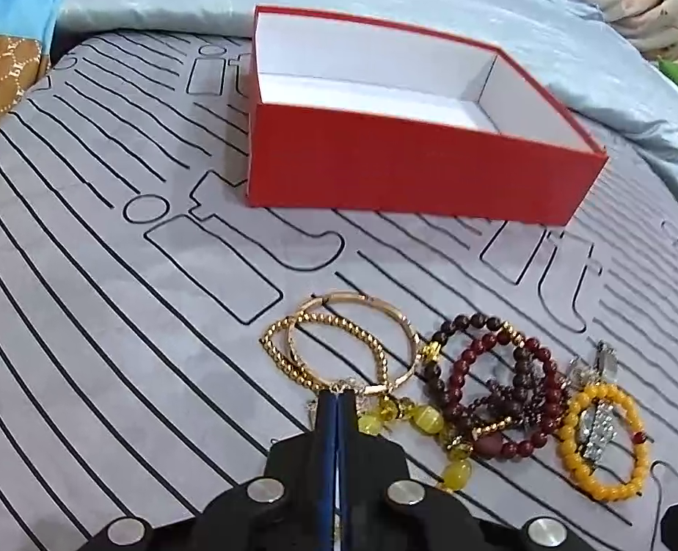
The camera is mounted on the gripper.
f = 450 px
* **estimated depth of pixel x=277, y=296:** 21.4 centimeters
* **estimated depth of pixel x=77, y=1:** 35.3 centimeters
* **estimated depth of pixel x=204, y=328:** 19.4 centimeters
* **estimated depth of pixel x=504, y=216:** 28.8 centimeters
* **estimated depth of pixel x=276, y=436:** 17.1 centimeters
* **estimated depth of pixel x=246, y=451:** 16.4 centimeters
